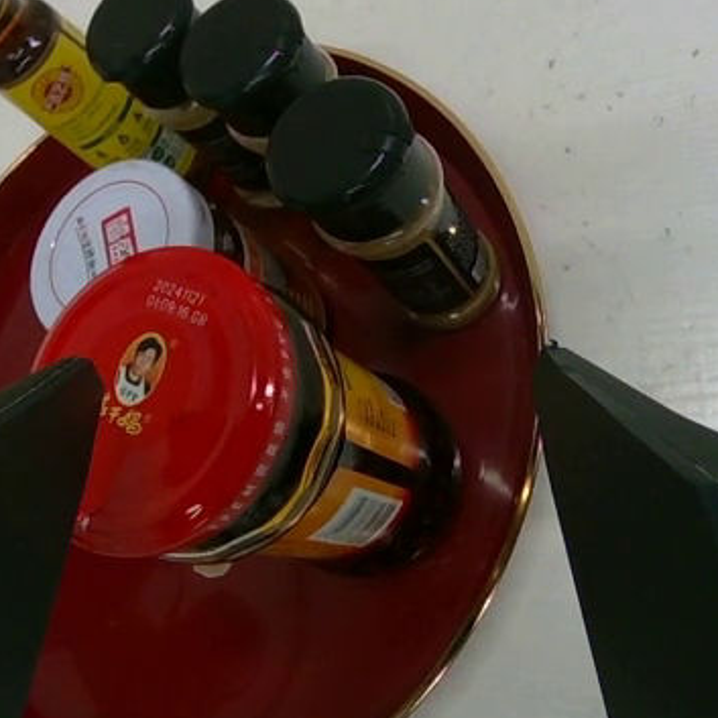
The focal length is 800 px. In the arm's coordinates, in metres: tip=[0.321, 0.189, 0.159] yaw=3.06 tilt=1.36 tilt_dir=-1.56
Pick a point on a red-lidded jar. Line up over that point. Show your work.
Red-lidded jar: pixel (245, 442)
Going straight down, the gripper lands at: (503, 491)
Offset right in the picture ≈ -0.015 m
Offset up in the picture ≈ -0.011 m, ignoring height (the point only appears above the landing spot because of the viewpoint)
Picture right, in the arm's axes = (cos(yaw), sin(yaw)) = (cos(3.06), sin(3.06)) = (-0.997, 0.082)
Picture up, in the arm's axes = (-sin(yaw), cos(yaw)) = (-0.082, -0.997)
Move = offset right × picture right + offset up × picture up = -0.015 × (-0.997, 0.082) + (-0.011) × (-0.082, -0.997) = (0.016, 0.010) m
New position = tip + move = (0.321, 0.189) + (0.016, 0.010) = (0.337, 0.199) m
Distance to move = √(0.016² + 0.010²) = 0.019 m
Lined up already (within 0.02 m)? 0.019 < 0.02, so yes
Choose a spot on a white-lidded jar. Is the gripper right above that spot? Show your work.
White-lidded jar: pixel (131, 208)
Going straight down, the gripper lands at: (503, 491)
Offset right in the picture ≈ -0.080 m
Offset up in the picture ≈ 0.075 m
Picture right, in the arm's axes = (cos(yaw), sin(yaw)) = (cos(3.06), sin(3.06)) = (-0.997, 0.082)
Picture up, in the arm's axes = (-sin(yaw), cos(yaw)) = (-0.082, -0.997)
Move = offset right × picture right + offset up × picture up = -0.080 × (-0.997, 0.082) + 0.075 × (-0.082, -0.997) = (0.074, -0.081) m
New position = tip + move = (0.321, 0.189) + (0.074, -0.081) = (0.395, 0.108) m
Distance to move = √(0.074² + (-0.081)²) = 0.110 m
Lined up (within 0.02 m)? 0.110 ≥ 0.02, so no
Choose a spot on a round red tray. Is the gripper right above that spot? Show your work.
Round red tray: pixel (285, 651)
Going straight down, the gripper lands at: (503, 491)
Offset right in the picture ≈ -0.082 m
Offset up in the picture ≈ -0.045 m
Picture right, in the arm's axes = (cos(yaw), sin(yaw)) = (cos(3.06), sin(3.06)) = (-0.997, 0.082)
Picture up, in the arm's axes = (-sin(yaw), cos(yaw)) = (-0.082, -0.997)
Move = offset right × picture right + offset up × picture up = -0.082 × (-0.997, 0.082) + (-0.045) × (-0.082, -0.997) = (0.085, 0.038) m
New position = tip + move = (0.321, 0.189) + (0.085, 0.038) = (0.406, 0.227) m
Distance to move = √(0.085² + 0.038²) = 0.093 m
Lined up (within 0.02 m)? 0.093 ≥ 0.02, so no
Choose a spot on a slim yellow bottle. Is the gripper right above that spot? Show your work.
Slim yellow bottle: pixel (27, 51)
Going straight down, the gripper lands at: (503, 491)
Offset right in the picture ≈ -0.124 m
Offset up in the picture ≈ 0.143 m
Picture right, in the arm's axes = (cos(yaw), sin(yaw)) = (cos(3.06), sin(3.06)) = (-0.997, 0.082)
Picture up, in the arm's axes = (-sin(yaw), cos(yaw)) = (-0.082, -0.997)
Move = offset right × picture right + offset up × picture up = -0.124 × (-0.997, 0.082) + 0.143 × (-0.082, -0.997) = (0.112, -0.153) m
New position = tip + move = (0.321, 0.189) + (0.112, -0.153) = (0.433, 0.036) m
Distance to move = √(0.112² + (-0.153)²) = 0.190 m
Lined up (within 0.02 m)? 0.190 ≥ 0.02, so no
